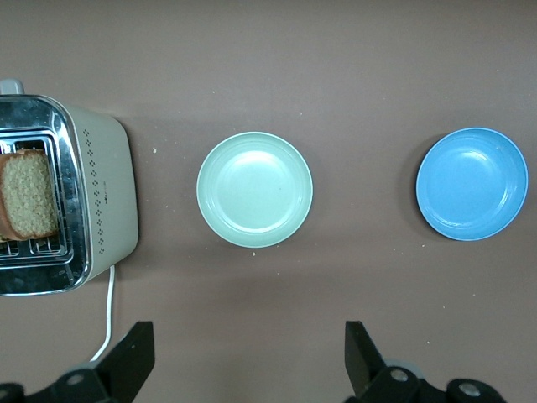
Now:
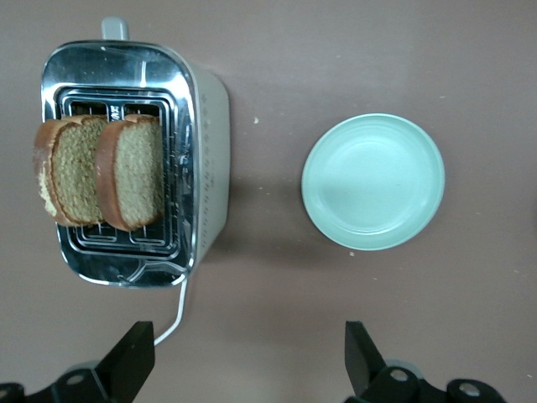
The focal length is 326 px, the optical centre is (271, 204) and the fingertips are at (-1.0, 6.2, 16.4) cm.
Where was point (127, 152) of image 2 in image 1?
[15, 177]
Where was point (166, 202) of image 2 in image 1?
[59, 216]
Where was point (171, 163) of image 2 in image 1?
[59, 184]
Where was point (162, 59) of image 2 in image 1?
[41, 105]
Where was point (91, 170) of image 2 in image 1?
out of view
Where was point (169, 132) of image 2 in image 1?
[54, 160]
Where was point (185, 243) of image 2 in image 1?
[78, 249]
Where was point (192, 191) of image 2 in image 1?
[79, 204]
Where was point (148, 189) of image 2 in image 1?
[43, 207]
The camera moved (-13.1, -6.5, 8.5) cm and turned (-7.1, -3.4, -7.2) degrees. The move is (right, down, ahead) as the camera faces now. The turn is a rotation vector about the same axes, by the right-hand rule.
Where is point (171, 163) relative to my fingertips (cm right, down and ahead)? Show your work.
Match in image 1: (59, 184)
Lens distortion: small
Without the rotation = (59, 184) rotated by (7.1, 3.4, 7.2) degrees = (88, 119)
Shift in x = 88 - 171 = -83 px
Pixels from centre = 88 - 271 = -183 px
Depth = (focal length · move right - pixels from centre · move ahead) / shift = (326 · (-13.1) - (-183) · 8.5) / (-83) = (-4270.6 - (-1555.5)) / (-83) = -2715.1 / (-83) = 32.7 cm
Right of the camera = (x - centre x) · depth / focal length = (171 - 271) · 32.7 / 326 = -10.0 cm
Down from the camera = (y - centre y) · depth / focal length = (163 - 204) · 32.7 / 326 = -4.1 cm
Offset = (right, down, depth) - fingertips = (-10.0, -4.1, 32.7) - (-1.0, 6.2, 16.4) = (-9.0, -10.3, 16.3) cm
Between the fingers? no
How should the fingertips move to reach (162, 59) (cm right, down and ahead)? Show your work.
Match in image 1: (41, 105)
Lens distortion: small
Without the rotation = (41, 105) rotated by (7.1, 3.4, 7.2) degrees = (75, 36)
Shift in x = 75 - 162 = -87 px
Pixels from centre = 75 - 271 = -196 px
Depth = (focal length · move right - pixels from centre · move ahead) / shift = (326 · (-13.1) - (-196) · 8.5) / (-87) = (-4270.6 - (-1666)) / (-87) = -2604.6 / (-87) = 29.9 cm
Right of the camera ≈ -10.1 cm
Down from the camera ≈ -13.5 cm
Offset = (right, down, depth) - fingertips = (-10.1, -13.5, 29.9) - (-1.0, 6.2, 16.4) = (-9.1, -19.7, 13.5) cm
Between the fingers? no
